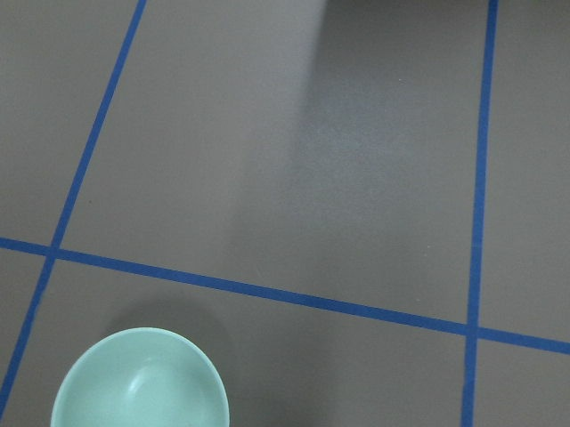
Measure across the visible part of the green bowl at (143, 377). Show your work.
True size ≈ 12.3 cm
Edges: (65, 377), (219, 377)
Size in pixels = 219 - 65 = 154 px
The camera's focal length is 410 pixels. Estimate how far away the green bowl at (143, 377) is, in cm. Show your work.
Distance = focal length · true size / size in pixels = 410 · 12.3 / 154 = 32.7 cm
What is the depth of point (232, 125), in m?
0.432
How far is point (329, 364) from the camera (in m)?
0.365
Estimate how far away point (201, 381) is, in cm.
34.5
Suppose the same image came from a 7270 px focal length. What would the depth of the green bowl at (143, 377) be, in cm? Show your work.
Distance = focal length · true size / size in pixels = 7270 · 12.3 / 154 = 580.7 cm
